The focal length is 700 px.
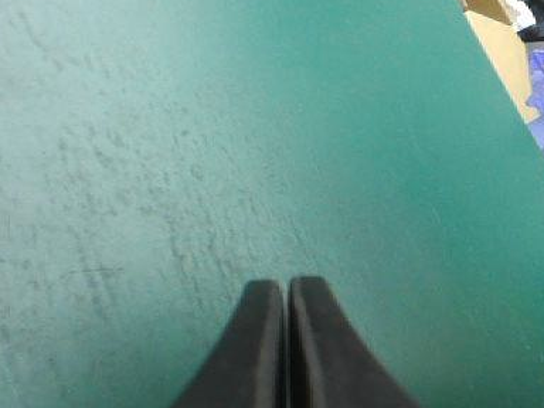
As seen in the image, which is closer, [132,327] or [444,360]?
[132,327]

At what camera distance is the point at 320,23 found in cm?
58.5

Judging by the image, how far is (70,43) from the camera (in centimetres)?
35.5

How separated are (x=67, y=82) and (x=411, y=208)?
0.30 meters

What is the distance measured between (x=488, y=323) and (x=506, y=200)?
19.4 cm

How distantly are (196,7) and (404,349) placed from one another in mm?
256

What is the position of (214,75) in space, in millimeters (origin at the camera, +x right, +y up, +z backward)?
(-36, 80, -432)

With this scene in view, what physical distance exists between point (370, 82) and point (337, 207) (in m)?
0.18

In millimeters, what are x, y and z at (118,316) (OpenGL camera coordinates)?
(-64, -47, -300)

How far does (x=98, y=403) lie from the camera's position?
0.906 ft

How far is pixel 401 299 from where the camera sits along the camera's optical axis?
0.47 meters

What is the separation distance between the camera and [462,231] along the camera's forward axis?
592mm

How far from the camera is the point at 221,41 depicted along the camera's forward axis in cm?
45.7

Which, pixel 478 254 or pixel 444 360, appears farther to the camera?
pixel 478 254

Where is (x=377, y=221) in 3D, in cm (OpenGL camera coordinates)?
(7.4, -1.2, -49.5)

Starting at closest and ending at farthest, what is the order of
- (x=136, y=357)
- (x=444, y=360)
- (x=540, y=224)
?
(x=136, y=357), (x=444, y=360), (x=540, y=224)

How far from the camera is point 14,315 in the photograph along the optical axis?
0.27m

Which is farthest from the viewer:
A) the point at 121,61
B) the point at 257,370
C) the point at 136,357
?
the point at 121,61

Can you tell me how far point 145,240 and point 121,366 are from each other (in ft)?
0.20

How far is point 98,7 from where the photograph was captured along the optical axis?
38.4 cm

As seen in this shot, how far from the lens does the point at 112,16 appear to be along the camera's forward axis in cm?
38.9

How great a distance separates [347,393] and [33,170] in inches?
9.82

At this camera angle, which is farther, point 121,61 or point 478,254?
point 478,254
